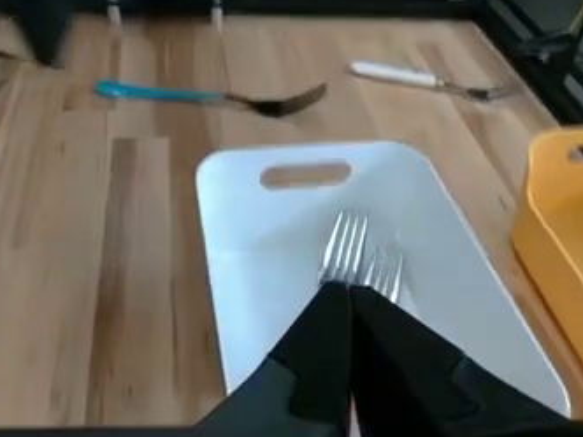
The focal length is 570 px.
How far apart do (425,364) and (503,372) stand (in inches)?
8.98

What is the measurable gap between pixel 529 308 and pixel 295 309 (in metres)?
0.156

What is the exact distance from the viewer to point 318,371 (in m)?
0.070

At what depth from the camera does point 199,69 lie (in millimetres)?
546

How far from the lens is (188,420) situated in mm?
298

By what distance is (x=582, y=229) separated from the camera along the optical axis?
16.68 inches

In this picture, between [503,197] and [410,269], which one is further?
[503,197]

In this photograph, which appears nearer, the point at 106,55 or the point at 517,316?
the point at 517,316

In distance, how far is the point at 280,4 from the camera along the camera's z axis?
0.637 m

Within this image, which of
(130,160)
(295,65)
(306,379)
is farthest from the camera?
(295,65)

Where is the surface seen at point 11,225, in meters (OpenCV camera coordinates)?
(-0.186, 0.005, 0.380)

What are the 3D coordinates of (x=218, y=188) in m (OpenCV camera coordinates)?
(-0.042, -0.017, 0.330)

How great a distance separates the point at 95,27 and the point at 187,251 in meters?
0.327

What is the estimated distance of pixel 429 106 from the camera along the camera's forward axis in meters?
0.537

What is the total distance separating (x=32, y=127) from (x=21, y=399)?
24.0cm

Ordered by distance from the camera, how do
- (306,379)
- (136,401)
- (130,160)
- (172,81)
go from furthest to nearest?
(172,81)
(130,160)
(136,401)
(306,379)

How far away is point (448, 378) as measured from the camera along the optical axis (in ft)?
0.222

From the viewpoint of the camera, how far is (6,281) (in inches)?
13.68

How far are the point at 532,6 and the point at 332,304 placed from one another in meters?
3.288

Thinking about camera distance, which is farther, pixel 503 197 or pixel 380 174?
pixel 503 197

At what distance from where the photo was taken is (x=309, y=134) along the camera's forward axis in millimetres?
486

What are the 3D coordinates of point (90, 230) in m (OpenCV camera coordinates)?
(-0.135, 0.008, 0.385)

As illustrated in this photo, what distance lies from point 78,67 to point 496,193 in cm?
38.8
